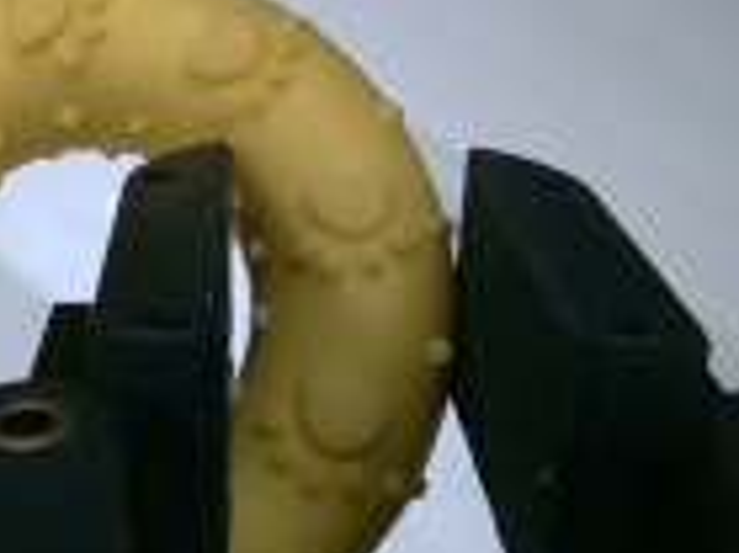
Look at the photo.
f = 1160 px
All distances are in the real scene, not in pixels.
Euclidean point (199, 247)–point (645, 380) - 1.3 inches
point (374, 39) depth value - 13.1 inches
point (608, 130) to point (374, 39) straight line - 2.9 inches
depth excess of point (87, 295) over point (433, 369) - 9.2 inches
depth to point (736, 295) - 12.2 inches
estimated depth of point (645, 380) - 3.0 inches
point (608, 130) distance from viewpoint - 11.8 inches
